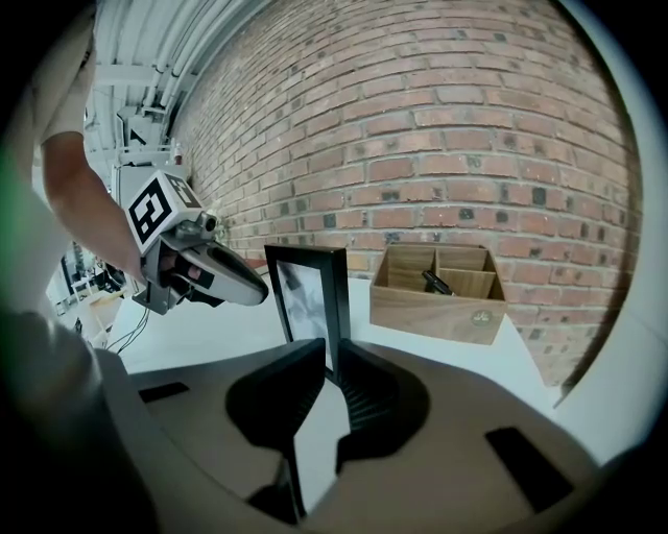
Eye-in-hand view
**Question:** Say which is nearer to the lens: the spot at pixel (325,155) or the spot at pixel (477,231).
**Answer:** The spot at pixel (477,231).

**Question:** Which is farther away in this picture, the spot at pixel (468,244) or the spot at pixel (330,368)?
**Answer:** The spot at pixel (468,244).

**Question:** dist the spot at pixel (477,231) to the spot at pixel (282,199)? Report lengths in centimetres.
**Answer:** 57.3 cm.

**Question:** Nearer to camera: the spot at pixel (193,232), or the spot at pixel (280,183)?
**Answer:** The spot at pixel (193,232).

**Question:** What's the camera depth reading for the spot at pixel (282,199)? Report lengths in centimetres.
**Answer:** 51.4 cm.

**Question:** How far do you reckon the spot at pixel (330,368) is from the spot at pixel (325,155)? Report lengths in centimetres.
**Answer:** 48.7 cm.

